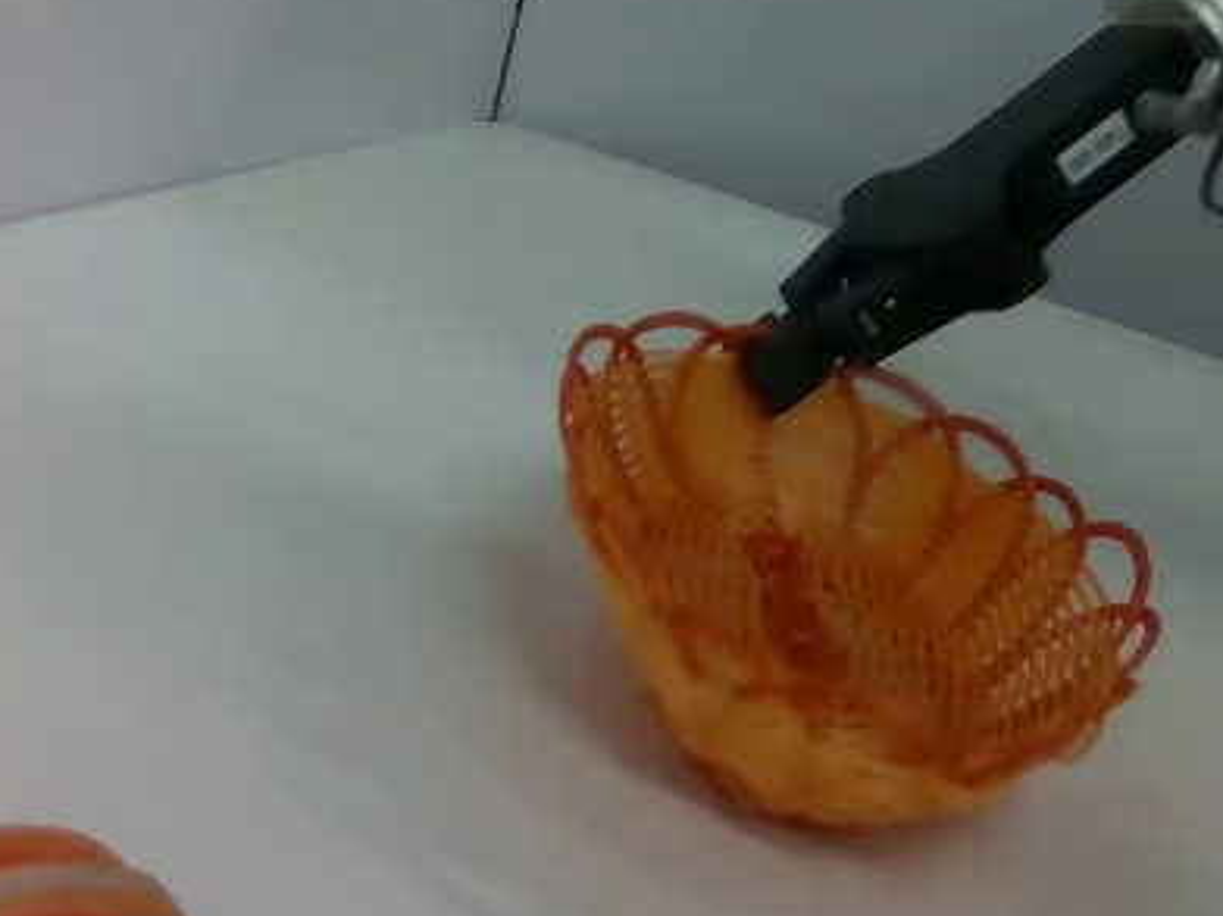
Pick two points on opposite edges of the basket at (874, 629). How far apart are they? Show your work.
True size ≈ 12.3 cm
Opposite edges: (573, 510), (1129, 691)
Size in the image = sqrt((1129 - 573)^2 + (691 - 510)^2) = 585 px
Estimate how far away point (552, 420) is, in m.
0.569
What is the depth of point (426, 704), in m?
0.400
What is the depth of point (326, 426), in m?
0.525
